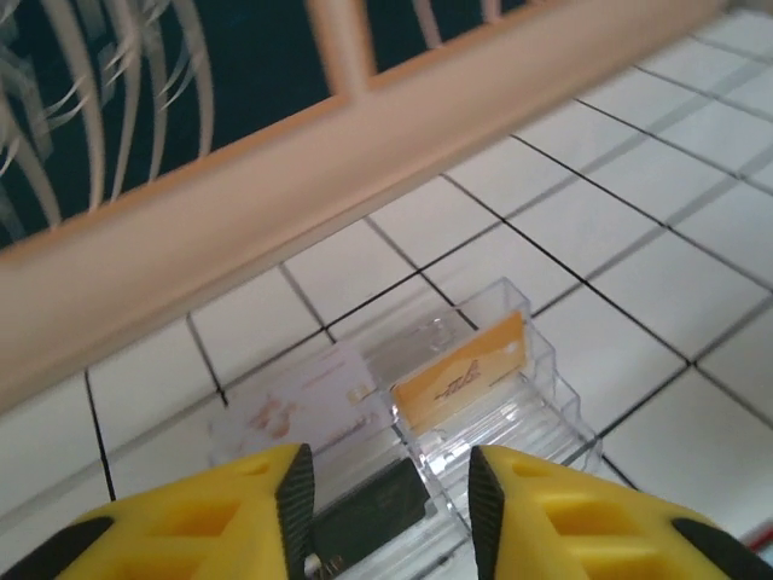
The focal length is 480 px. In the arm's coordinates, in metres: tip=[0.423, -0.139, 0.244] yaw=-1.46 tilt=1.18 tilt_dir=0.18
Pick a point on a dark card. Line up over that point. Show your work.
Dark card: at (368, 514)
Spot straight below the gripper: below the picture
Error right in the picture ≈ -0.043 m
Error up in the picture ≈ 0.043 m
Picture right, in the arm's axes = (cos(yaw), sin(yaw)) = (cos(-1.46), sin(-1.46)) = (0.111, -0.994)
Picture up, in the arm's axes = (-sin(yaw), cos(yaw)) = (0.994, 0.111)
Move = error right × picture right + error up × picture up = -0.043 × (0.111, -0.994) + 0.043 × (0.994, 0.111) = (0.038, 0.048) m
New position = tip + move = (0.423, -0.139) + (0.038, 0.048) = (0.461, -0.091) m
Length of the move = √(0.038² + 0.048²) = 0.061 m
Lined up before the move (within 0.02 m)? 0.061 ≥ 0.02, so no
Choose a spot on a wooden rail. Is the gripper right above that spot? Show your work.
Wooden rail: at (362, 157)
Spot straight below the gripper: below the picture
Error right in the picture ≈ -0.058 m
Error up in the picture ≈ 0.395 m
Picture right, in the arm's axes = (cos(yaw), sin(yaw)) = (cos(-1.46), sin(-1.46)) = (0.111, -0.994)
Picture up, in the arm's axes = (-sin(yaw), cos(yaw)) = (0.994, 0.111)
Move = error right × picture right + error up × picture up = -0.058 × (0.111, -0.994) + 0.395 × (0.994, 0.111) = (0.386, 0.101) m
New position = tip + move = (0.423, -0.139) + (0.386, 0.101) = (0.809, -0.038) m
Length of the move = √(0.386² + 0.101²) = 0.399 m
Lined up (within 0.02 m)? 0.399 ≥ 0.02, so no
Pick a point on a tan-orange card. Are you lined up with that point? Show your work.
Tan-orange card: at (463, 372)
Spot straight below the gripper: below the picture
Error right in the picture ≈ 0.016 m
Error up in the picture ≈ 0.112 m
Picture right, in the arm's axes = (cos(yaw), sin(yaw)) = (cos(-1.46), sin(-1.46)) = (0.111, -0.994)
Picture up, in the arm's axes = (-sin(yaw), cos(yaw)) = (0.994, 0.111)
Move = error right × picture right + error up × picture up = 0.016 × (0.111, -0.994) + 0.112 × (0.994, 0.111) = (0.113, -0.003) m
New position = tip + move = (0.423, -0.139) + (0.113, -0.003) = (0.536, -0.142) m
Length of the move = √(0.113² + (-0.003)²) = 0.113 m
Lined up (within 0.02 m)? 0.113 ≥ 0.02, so no
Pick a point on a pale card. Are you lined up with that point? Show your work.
Pale card: at (312, 401)
Spot straight below the gripper: below the picture
Error right in the picture ≈ -0.065 m
Error up in the picture ≈ 0.088 m
Picture right, in the arm's axes = (cos(yaw), sin(yaw)) = (cos(-1.46), sin(-1.46)) = (0.111, -0.994)
Picture up, in the arm's axes = (-sin(yaw), cos(yaw)) = (0.994, 0.111)
Move = error right × picture right + error up × picture up = -0.065 × (0.111, -0.994) + 0.088 × (0.994, 0.111) = (0.080, 0.074) m
New position = tip + move = (0.423, -0.139) + (0.080, 0.074) = (0.503, -0.065) m
Length of the move = √(0.080² + 0.074²) = 0.109 m
Lined up (within 0.02 m)? 0.109 ≥ 0.02, so no
